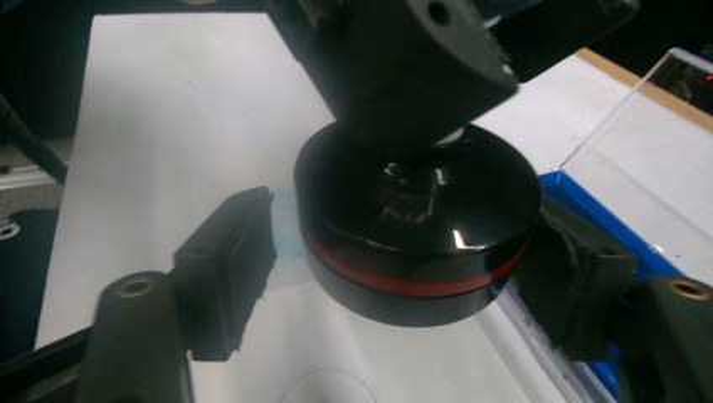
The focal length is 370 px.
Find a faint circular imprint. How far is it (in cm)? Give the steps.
Location: (325, 385)
Endpoints: (290, 386), (367, 386)
Apparent span = 367 - 290 = 77 px
True span ≈ 2.9 cm
Depth = focal length · true span / apparent span = 370 · 2.9 / 77 = 13.9 cm
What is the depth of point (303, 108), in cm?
27.4
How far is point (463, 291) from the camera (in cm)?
8.5
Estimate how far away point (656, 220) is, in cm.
23.2
